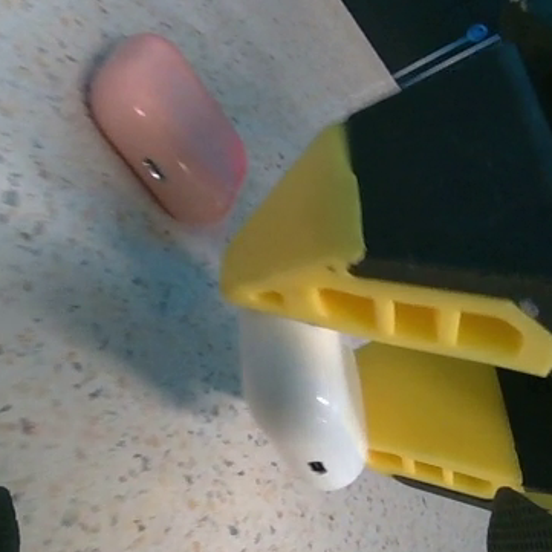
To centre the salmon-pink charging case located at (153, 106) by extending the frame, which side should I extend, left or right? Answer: left
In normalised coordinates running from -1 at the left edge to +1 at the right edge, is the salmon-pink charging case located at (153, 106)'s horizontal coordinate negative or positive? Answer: negative
